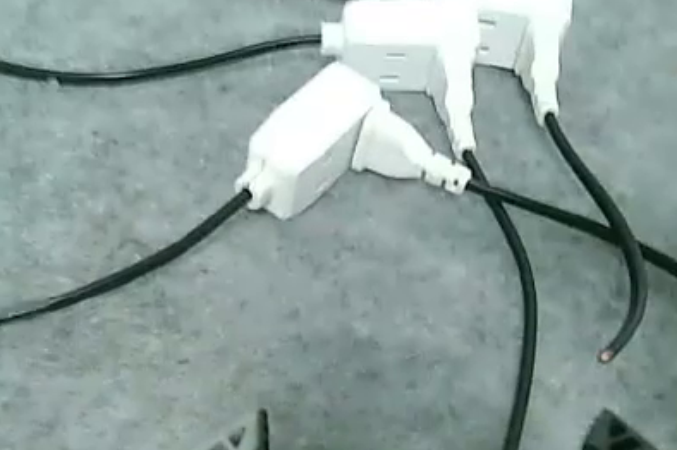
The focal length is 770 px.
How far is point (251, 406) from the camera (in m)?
0.211
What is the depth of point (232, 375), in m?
0.215
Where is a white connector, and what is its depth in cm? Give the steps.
Pixel: (411, 43)
Endpoints: (395, 90), (460, 4)
Apparent span = √((460 - 395)² + (90 - 4)²) = 108 px
Real span ≈ 3.8 cm
Depth = focal length · real span / apparent span = 770 · 3.8 / 108 = 27.1 cm
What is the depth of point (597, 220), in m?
0.260
